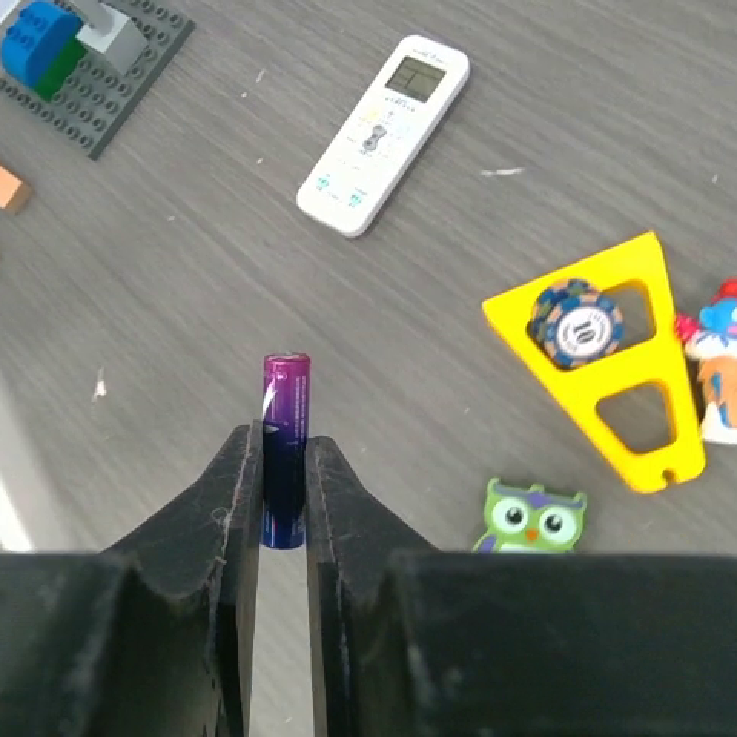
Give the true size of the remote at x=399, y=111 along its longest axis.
134 mm.

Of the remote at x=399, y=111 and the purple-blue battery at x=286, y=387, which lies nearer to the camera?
The purple-blue battery.

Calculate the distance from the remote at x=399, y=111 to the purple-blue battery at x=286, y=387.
316 mm.

